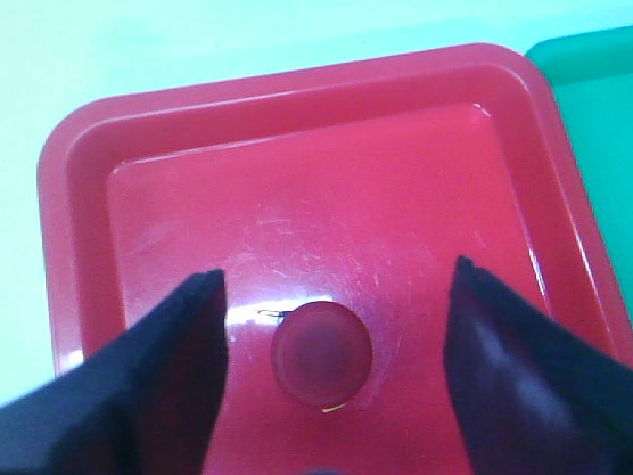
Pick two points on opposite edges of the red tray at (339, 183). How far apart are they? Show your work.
Physical span ≈ 25.7 cm
Edges: (51, 320), (600, 238)
Span in pixels = √((600 − 51)² + (320 − 238)²) = 555 px
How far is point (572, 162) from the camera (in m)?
0.287
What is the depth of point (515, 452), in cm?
7.9
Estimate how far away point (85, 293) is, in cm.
25.1
